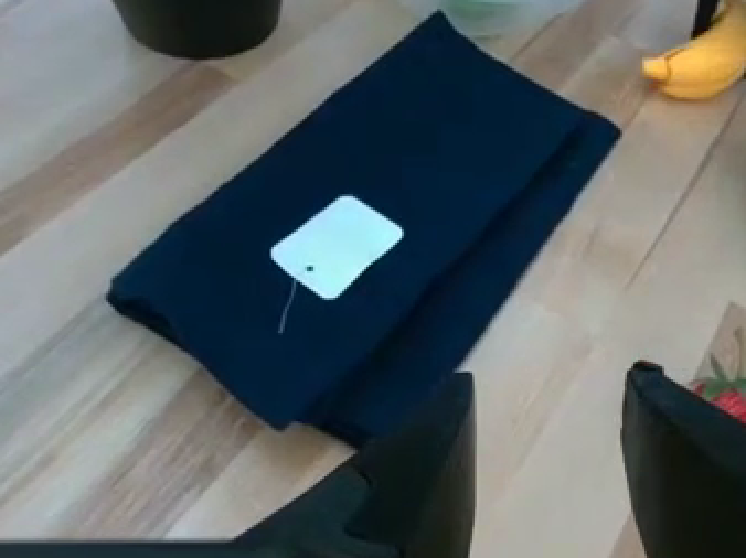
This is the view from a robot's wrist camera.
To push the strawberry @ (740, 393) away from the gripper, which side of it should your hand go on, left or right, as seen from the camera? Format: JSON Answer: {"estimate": "left"}
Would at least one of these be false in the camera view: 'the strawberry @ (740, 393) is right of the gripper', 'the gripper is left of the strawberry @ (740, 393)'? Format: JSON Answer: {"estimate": "no"}
